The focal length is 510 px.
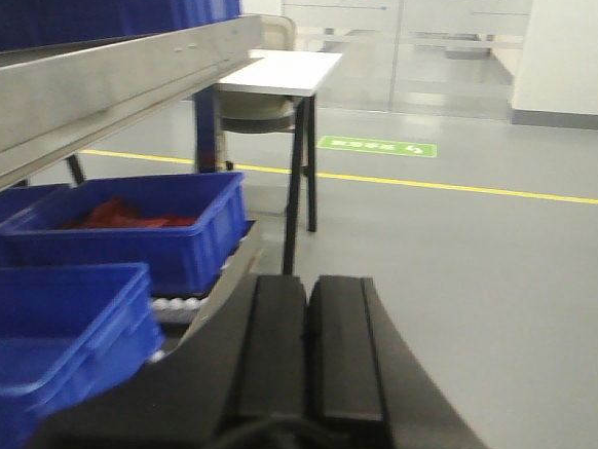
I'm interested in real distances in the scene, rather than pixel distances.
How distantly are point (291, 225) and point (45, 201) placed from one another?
0.831 metres

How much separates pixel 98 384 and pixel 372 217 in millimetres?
1906

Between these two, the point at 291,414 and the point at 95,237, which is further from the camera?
the point at 95,237

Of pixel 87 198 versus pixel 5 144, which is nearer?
pixel 5 144

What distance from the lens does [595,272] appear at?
214.0cm

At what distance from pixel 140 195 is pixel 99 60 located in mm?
782

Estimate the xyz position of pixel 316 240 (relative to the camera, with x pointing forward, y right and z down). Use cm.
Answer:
(235.4, 8.3, 7.6)

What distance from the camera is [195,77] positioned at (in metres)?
0.868

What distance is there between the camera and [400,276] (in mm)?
2077

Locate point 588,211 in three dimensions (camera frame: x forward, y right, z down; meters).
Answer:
(2.694, 1.521, -0.072)

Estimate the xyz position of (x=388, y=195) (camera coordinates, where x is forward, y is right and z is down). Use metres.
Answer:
(2.800, 0.497, -0.159)

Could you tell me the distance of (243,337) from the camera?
9.4 centimetres

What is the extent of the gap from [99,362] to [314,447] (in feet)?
2.672

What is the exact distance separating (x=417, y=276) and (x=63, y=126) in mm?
1719

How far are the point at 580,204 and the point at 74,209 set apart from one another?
2.557 meters

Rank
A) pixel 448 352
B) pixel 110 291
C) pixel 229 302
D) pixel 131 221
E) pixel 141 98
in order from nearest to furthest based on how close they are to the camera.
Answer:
pixel 229 302, pixel 141 98, pixel 110 291, pixel 131 221, pixel 448 352

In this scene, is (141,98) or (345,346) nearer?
(345,346)

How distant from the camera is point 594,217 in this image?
262.9 cm

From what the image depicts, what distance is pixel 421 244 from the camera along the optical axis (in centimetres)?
231.5

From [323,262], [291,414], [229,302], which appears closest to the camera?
[291,414]

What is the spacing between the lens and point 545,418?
1.449m

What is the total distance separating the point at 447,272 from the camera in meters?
2.105

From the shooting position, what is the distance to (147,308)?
0.914m
